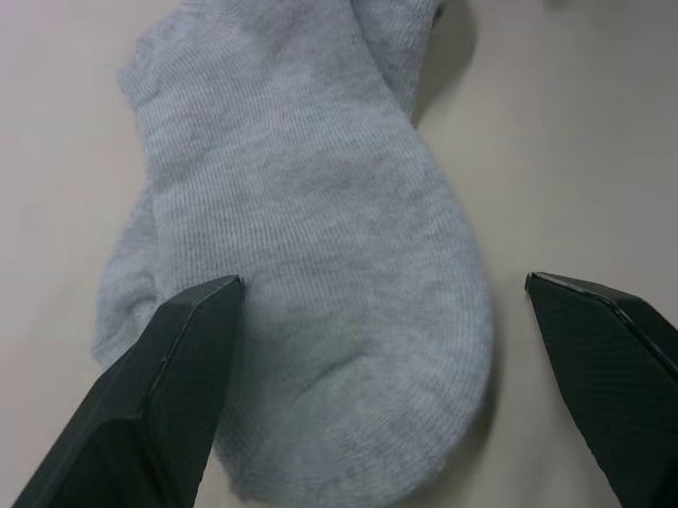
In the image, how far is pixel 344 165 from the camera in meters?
0.10

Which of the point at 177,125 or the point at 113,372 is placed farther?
the point at 177,125

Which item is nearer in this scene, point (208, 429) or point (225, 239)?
point (208, 429)

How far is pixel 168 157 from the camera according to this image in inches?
4.44

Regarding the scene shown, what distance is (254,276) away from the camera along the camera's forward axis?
100 mm

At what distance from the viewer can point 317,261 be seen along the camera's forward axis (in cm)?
10.0

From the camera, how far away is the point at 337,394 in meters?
0.09

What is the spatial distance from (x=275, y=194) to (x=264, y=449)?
59 mm

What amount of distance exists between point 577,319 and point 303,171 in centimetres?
6.9

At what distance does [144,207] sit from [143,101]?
0.04 metres

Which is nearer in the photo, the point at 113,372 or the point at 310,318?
the point at 113,372

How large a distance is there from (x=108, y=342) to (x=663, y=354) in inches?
4.54

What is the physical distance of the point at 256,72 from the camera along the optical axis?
118 millimetres

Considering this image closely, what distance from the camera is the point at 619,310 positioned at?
7.0cm

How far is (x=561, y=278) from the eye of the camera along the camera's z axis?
88mm

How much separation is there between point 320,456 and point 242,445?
18 millimetres

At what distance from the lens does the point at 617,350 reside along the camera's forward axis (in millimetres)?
69

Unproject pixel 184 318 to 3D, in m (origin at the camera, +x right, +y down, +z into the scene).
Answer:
(-0.026, 0.011, 0.070)

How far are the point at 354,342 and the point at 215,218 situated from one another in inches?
1.82

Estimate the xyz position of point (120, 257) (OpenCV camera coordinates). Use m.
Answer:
(-0.059, 0.001, 0.112)

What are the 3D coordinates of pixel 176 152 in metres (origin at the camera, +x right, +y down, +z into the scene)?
(-0.044, -0.028, 0.113)
